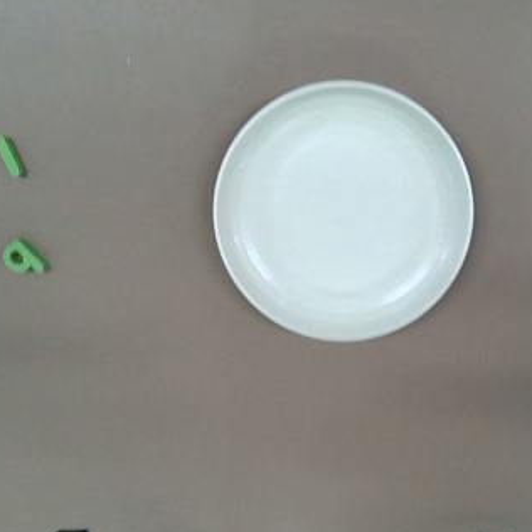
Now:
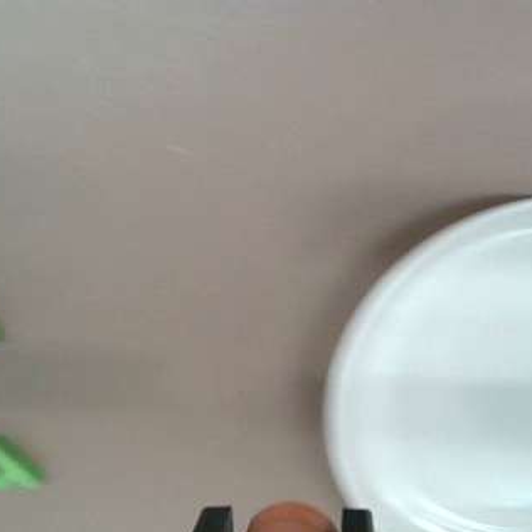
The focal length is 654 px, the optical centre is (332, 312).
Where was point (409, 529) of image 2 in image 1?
[267, 296]
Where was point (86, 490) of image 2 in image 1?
[75, 275]
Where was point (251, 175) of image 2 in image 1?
[169, 75]
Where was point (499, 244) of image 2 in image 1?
[309, 115]
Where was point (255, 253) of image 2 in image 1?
[172, 122]
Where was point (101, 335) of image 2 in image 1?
[85, 173]
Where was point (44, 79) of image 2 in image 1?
[54, 19]
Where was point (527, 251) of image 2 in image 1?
[327, 119]
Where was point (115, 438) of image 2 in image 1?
[93, 240]
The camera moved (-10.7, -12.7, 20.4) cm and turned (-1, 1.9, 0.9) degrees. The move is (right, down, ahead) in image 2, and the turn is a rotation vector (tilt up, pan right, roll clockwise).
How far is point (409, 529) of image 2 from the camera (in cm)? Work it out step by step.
Match in image 1: (267, 296)
Lens distortion: small
Without the rotation = (267, 296) rotated by (1, -1.9, -0.9) degrees = (245, 286)
Disparity in y = 286 - 529 = -243 px
Pixels from centre = 286 - 312 = -26 px
Depth = (focal length * move down - pixels from centre * move ahead) / disparity = (654 * (-12.7) - (-26) * 20.4) / (-243) = (-8305.8 - (-530.4)) / (-243) = -7775.4 / (-243) = 32.0 cm
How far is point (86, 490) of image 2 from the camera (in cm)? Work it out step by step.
Match in image 1: (75, 275)
Lens distortion: small
Without the rotation = (75, 275) rotated by (1, -1.9, -0.9) degrees = (49, 267)
Disparity in y = 267 - 490 = -223 px
Pixels from centre = 267 - 312 = -45 px
Depth = (focal length * move down - pixels from centre * move ahead) / disparity = (654 * (-12.7) - (-45) * 20.4) / (-223) = (-8305.8 - (-918)) / (-223) = -7387.8 / (-223) = 33.1 cm
